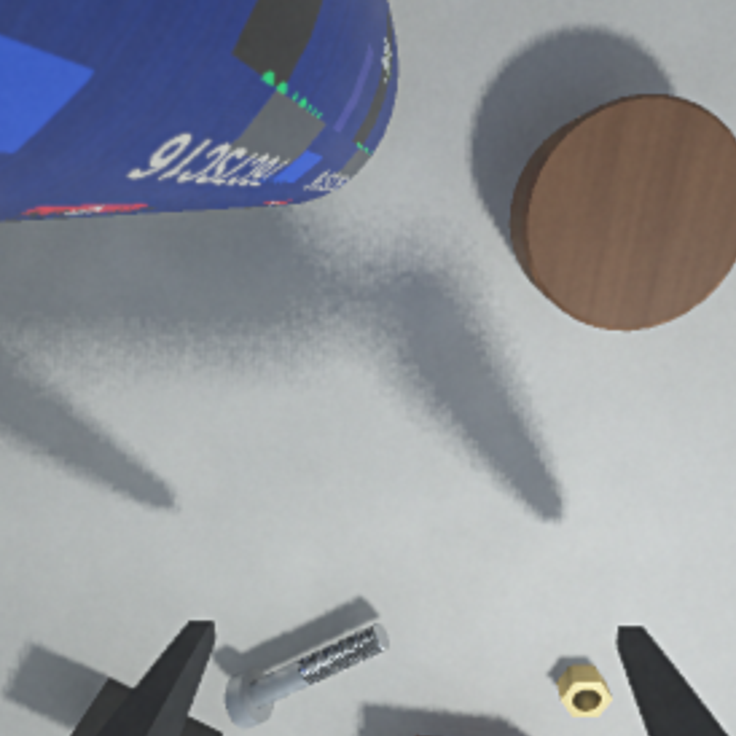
Operator: I wonder if the nut located at <584, 699> is further away from the camera than the cylinder located at <632, 210>. (yes/no)
Robot: Yes
Operator: The surface at <680, 170> or the bolt located at <261, 691>: which one is farther away from the camera?
Robot: The bolt located at <261, 691>
Operator: the camera and the surface at <487, 218> more than 7 cm apart? (yes/no)
Robot: Yes
Operator: Figure out whether the surface at <662, 6> or the surface at <326, 608> is nearer the camera.
Robot: The surface at <662, 6>
Operator: The surface at <106, 554> and the surface at <173, 245>: which is further from the camera?
Robot: The surface at <106, 554>
Operator: What is the Euclidean distance between the nut located at <584, 699> and the bolt located at <261, 691>?
Robot: 9.4 cm
Operator: Estimate depth: the surface at <600, 350>.
Robot: 13.7 cm
